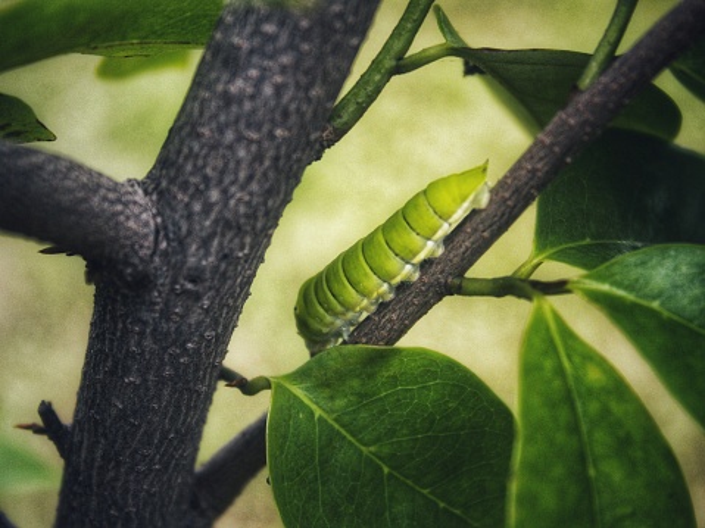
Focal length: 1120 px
Of the caterpillar body segment and the leaf stem near (505,287), the camera is farther from the caterpillar body segment.
Along the camera's viewing axis, the green leaf near (560,83) is 17.3 centimeters out.
Comparing the spot at (543,402) and the spot at (502,65), the more distant object is the spot at (502,65).
In this image, the depth of the spot at (317,380) is roughly 16.8 centimeters.
The depth of the spot at (6,111) is 17.1 centimeters.
